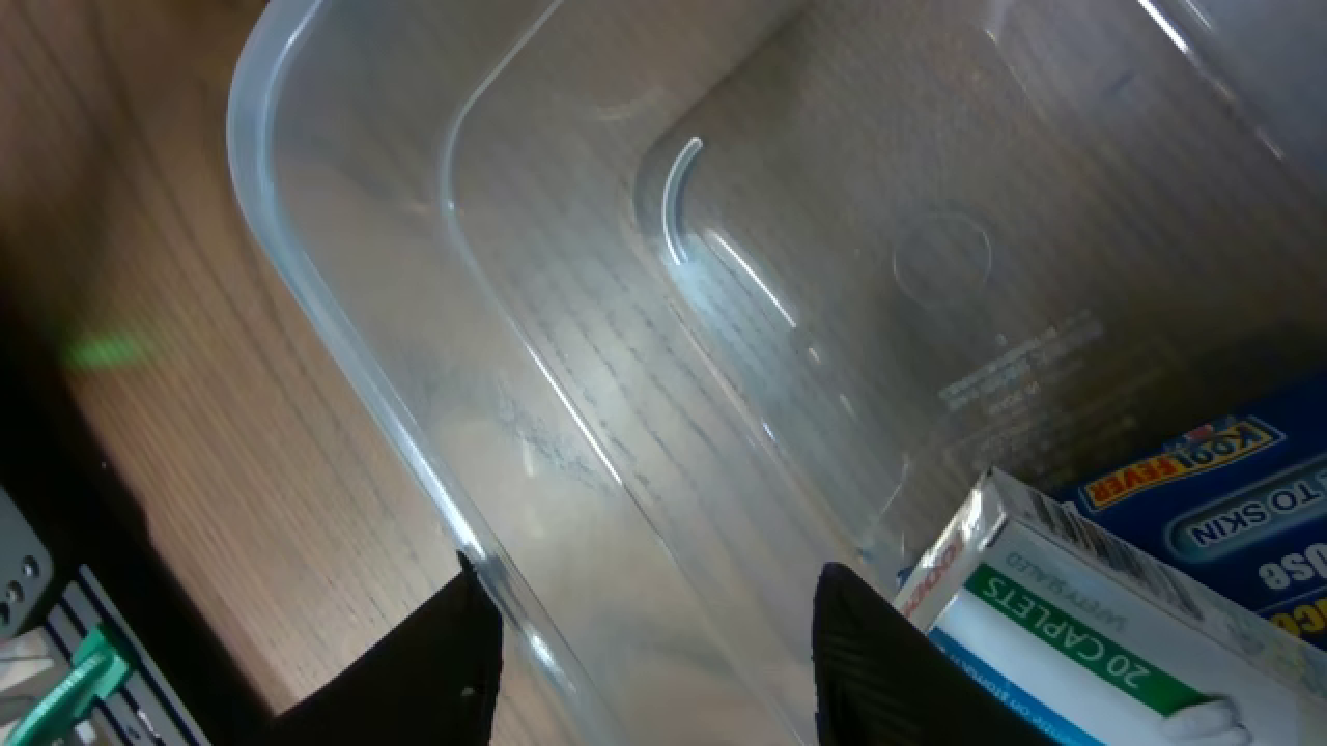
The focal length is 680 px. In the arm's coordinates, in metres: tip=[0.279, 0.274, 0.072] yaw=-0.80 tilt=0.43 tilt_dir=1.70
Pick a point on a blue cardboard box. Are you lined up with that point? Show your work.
Blue cardboard box: at (1182, 496)
Where the gripper would land: (770, 452)
Offset right in the image: about 0.078 m
Offset up in the image: about 0.009 m (as if seen from straight overhead; perspective puts the point's pixel below the landing spot)
Image right, in the arm's axes = (cos(yaw), sin(yaw)) = (cos(-0.80), sin(-0.80)) = (0.697, -0.717)
Image up, in the arm's axes = (-sin(yaw), cos(yaw)) = (0.717, 0.697)
Move = offset right * image right + offset up * image up = 0.078 * (0.697, -0.717) + 0.009 * (0.717, 0.697) = (0.061, -0.050) m
New position = tip + move = (0.279, 0.274) + (0.061, -0.050) = (0.340, 0.224) m
Length of the move = sqrt(0.061^2 + (-0.050)^2) = 0.079 m
Lined up (within 0.02 m)? 0.079 >= 0.02, so no
